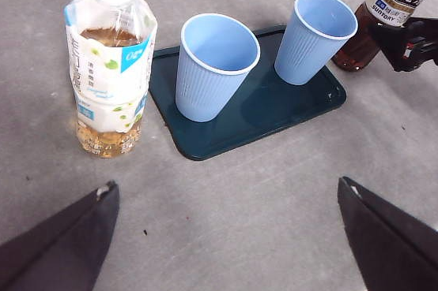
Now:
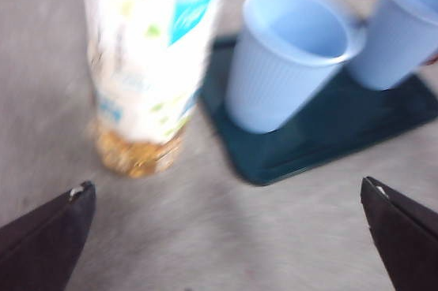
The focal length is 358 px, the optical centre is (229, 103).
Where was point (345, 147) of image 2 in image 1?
[266, 130]
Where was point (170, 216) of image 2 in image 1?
[132, 183]
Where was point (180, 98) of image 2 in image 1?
[133, 103]
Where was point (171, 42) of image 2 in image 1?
[122, 71]
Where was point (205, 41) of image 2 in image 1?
[146, 67]
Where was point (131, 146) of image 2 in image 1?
[102, 135]
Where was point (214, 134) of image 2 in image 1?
[164, 125]
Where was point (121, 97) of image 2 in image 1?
[93, 103]
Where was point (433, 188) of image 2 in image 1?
[331, 157]
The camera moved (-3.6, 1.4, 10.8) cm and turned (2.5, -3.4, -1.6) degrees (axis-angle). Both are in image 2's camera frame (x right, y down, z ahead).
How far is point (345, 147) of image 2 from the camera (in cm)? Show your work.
Match in image 1: (266, 130)
Lens distortion: small
With the camera's turn undone = (266, 130) rotated by (-2.5, 3.4, 1.6) degrees = (287, 147)
Disparity in x = 287 - 345 = -58 px
Pixels from centre = 287 - 229 = 58 px
Depth = (focal length * move right - pixels from centre * move ahead) / disparity = (358 * (-3.6) - 58 * 10.8) / (-58) = (-1288.8 - 626.4) / (-58) = -1915.2 / (-58) = 33.0 cm
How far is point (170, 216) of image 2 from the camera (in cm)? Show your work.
Match in image 1: (132, 183)
Lens distortion: small
With the camera's turn undone = (132, 183) rotated by (-2.5, 3.4, 1.6) degrees = (151, 196)
Disparity in y = 196 - 216 = -20 px
Pixels from centre = 196 - 103 = 93 px
Depth = (focal length * move down - pixels from centre * move ahead) / disparity = (358 * 1.4 - 93 * 10.8) / (-20) = (501.2 - 1004.4) / (-20) = -503.2 / (-20) = 25.2 cm
